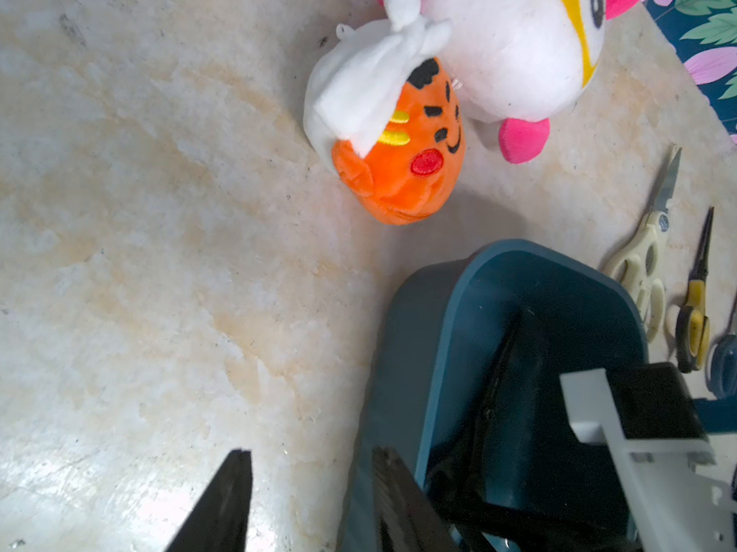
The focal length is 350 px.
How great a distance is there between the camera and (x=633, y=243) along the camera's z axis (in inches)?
13.87

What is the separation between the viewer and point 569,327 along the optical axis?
0.881 ft

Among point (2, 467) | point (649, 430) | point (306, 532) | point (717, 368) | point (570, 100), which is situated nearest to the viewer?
point (2, 467)

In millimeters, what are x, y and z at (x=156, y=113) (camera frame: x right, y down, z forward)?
(-103, -74, 156)

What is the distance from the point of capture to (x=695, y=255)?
0.427 m

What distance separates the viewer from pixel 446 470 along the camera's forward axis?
0.234 m

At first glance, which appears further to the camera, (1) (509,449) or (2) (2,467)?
(1) (509,449)

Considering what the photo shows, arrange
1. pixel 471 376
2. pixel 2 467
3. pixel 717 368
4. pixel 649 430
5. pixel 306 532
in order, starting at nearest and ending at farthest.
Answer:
1. pixel 2 467
2. pixel 649 430
3. pixel 306 532
4. pixel 471 376
5. pixel 717 368

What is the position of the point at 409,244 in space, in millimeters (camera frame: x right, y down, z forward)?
(24, -19, 233)

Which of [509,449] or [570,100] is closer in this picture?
[570,100]

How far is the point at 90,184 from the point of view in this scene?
0.466 ft

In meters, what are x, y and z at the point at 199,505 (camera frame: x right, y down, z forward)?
(-0.035, 0.045, 0.070)

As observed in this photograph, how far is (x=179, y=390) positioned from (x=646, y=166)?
1.459 ft

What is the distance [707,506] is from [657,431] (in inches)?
1.05

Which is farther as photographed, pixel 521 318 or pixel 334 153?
pixel 521 318

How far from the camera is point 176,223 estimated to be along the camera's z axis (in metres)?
0.161

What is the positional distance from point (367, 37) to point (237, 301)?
0.433ft

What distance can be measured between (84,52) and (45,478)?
7.02 inches

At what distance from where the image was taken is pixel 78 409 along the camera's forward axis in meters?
0.140

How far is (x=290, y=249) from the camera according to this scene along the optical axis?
0.627 ft

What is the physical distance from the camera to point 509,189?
0.281 metres

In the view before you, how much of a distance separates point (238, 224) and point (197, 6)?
0.349 feet

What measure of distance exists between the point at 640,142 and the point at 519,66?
0.260m
